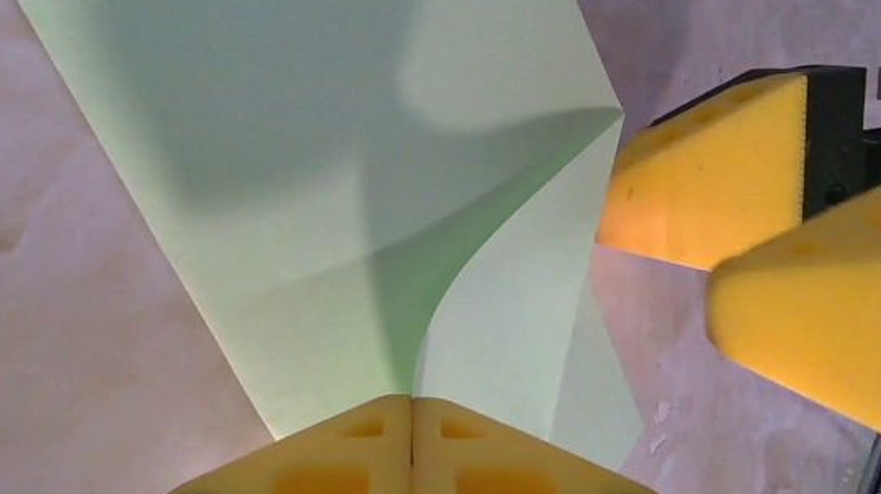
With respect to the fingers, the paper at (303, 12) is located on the left.
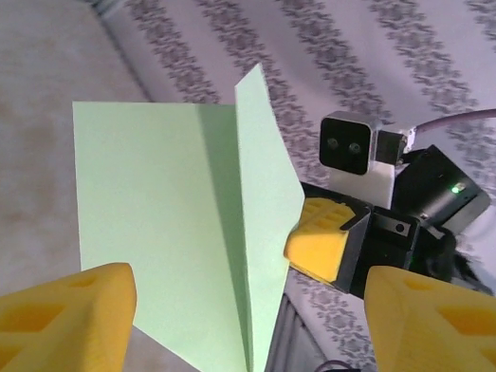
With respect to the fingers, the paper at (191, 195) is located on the left.
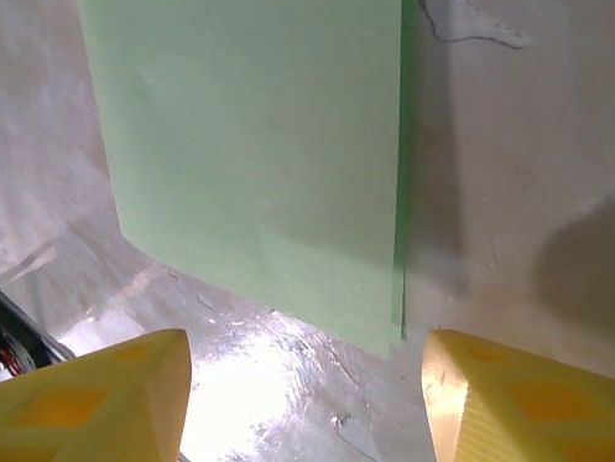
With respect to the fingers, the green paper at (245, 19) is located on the left.
